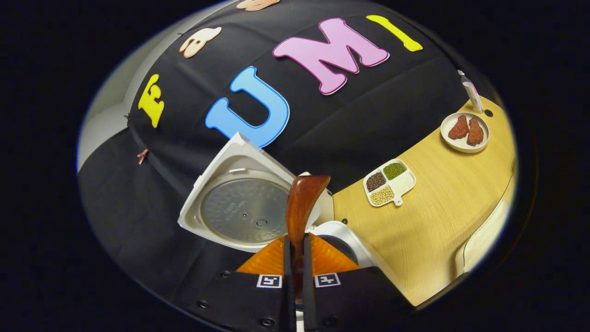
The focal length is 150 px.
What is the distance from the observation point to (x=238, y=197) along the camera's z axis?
0.719 feet

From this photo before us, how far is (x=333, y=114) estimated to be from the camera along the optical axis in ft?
1.58

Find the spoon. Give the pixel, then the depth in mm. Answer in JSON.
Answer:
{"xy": [302, 203], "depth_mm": 110}

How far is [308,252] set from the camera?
0.319 feet

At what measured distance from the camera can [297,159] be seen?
595 millimetres

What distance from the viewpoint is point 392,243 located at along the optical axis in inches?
9.91

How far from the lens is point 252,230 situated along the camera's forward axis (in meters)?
0.27

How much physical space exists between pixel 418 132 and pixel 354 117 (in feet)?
1.03

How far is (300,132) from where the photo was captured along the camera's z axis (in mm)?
535

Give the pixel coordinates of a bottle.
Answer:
[470,91]

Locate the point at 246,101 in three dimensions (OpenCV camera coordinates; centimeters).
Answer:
(-18.8, -29.3, 48.6)

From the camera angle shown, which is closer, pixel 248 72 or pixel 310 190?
pixel 310 190

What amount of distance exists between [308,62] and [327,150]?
1.265ft

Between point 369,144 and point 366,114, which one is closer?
point 366,114

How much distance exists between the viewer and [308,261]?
0.280 feet

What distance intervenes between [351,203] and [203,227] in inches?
17.48

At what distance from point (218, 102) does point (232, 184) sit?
1.599 feet

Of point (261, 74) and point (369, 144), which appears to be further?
point (369, 144)

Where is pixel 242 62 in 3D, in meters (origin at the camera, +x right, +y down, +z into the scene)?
(-0.206, -0.464, 0.397)

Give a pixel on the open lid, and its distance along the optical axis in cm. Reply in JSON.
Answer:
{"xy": [244, 209], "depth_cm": 23.5}
